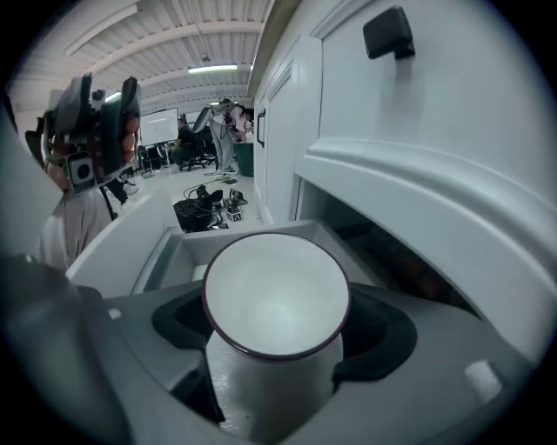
drawer (x, y)	(175, 253)
lens-to-pixel (168, 257) distance	12.5 cm
